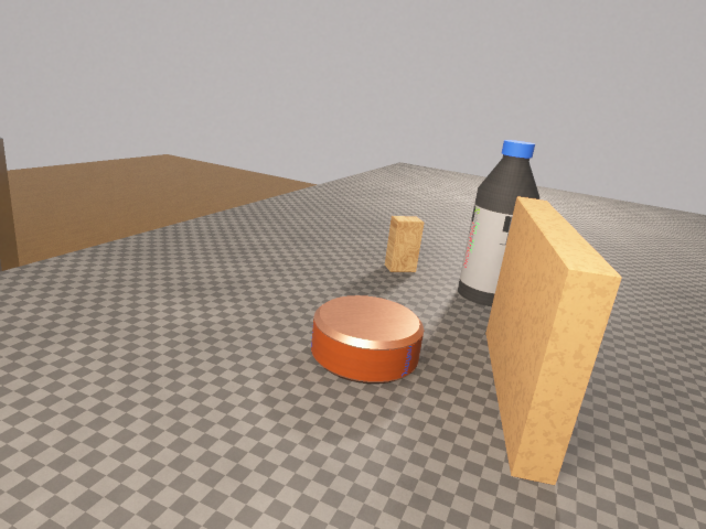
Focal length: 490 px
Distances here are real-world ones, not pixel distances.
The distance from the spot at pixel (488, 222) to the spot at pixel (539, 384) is 10.0 in.
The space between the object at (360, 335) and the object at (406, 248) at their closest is 6.1 in.
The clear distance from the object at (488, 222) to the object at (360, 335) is 5.3 in.
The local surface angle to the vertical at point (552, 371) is 0°.
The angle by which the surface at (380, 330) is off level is 0°.
